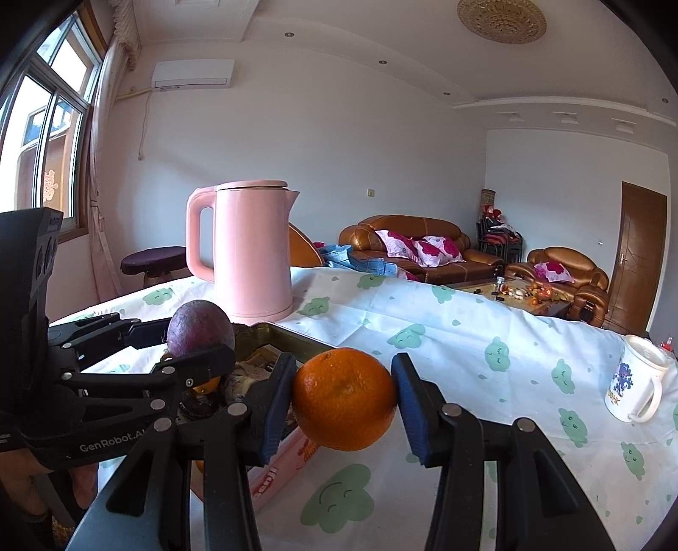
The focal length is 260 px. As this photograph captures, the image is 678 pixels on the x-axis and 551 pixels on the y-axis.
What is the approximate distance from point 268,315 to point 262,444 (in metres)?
0.363

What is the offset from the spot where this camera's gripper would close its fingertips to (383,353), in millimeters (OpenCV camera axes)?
(57, 49, 225)

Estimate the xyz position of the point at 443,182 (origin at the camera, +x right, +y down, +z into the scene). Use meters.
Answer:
(1.508, -1.634, 3.414)

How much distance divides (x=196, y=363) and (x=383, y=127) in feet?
11.006

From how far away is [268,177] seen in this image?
230.0cm

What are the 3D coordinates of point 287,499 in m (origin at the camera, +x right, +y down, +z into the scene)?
(-0.040, 0.152, 0.143)

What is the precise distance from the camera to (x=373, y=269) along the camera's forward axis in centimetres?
163.3

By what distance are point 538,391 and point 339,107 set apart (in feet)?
10.065

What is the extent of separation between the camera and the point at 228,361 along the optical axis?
14.3cm

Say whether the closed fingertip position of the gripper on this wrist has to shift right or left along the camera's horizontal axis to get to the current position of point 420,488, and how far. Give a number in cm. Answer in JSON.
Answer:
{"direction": "right", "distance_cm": 6.0}

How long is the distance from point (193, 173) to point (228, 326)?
246.3 cm

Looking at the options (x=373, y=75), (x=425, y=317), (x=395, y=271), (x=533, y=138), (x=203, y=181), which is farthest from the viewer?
(x=533, y=138)

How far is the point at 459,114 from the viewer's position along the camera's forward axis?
3210mm

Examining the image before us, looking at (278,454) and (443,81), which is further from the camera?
(443,81)

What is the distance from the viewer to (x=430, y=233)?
3.120m

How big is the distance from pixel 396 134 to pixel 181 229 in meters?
2.730

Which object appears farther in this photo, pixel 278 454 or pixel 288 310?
pixel 288 310

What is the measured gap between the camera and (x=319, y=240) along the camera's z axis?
276.5 centimetres

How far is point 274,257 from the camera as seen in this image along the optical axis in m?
0.404

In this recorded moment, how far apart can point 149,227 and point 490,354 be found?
2.607 m

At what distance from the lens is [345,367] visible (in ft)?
0.337

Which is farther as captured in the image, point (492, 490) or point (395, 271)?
point (395, 271)

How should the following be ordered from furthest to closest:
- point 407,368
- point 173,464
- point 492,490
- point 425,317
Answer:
1. point 425,317
2. point 492,490
3. point 407,368
4. point 173,464

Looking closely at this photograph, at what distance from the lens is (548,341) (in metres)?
0.311

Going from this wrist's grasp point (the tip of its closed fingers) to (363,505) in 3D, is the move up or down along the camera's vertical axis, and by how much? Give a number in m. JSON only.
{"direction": "down", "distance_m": 0.119}

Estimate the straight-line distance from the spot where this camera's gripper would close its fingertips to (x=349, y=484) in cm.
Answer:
11.5

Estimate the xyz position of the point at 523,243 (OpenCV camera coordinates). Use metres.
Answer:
(2.965, -0.797, 3.469)
